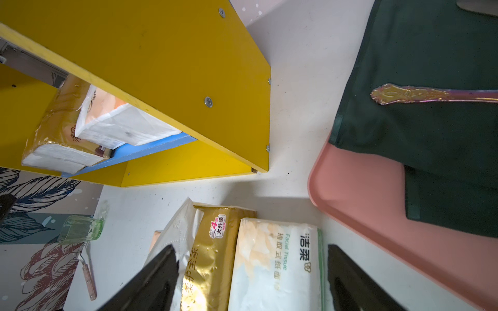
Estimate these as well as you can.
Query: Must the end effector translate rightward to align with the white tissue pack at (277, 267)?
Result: yep
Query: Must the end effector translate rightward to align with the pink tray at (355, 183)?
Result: yep
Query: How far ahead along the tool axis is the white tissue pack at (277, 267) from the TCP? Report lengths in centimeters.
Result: ~4.4 centimeters
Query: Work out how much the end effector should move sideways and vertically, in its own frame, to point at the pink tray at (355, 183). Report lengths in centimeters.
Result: right: 12.2 centimeters and down: 3.1 centimeters
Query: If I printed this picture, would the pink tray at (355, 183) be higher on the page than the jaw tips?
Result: yep
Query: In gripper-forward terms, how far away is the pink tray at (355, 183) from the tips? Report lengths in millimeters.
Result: ~106 millimeters
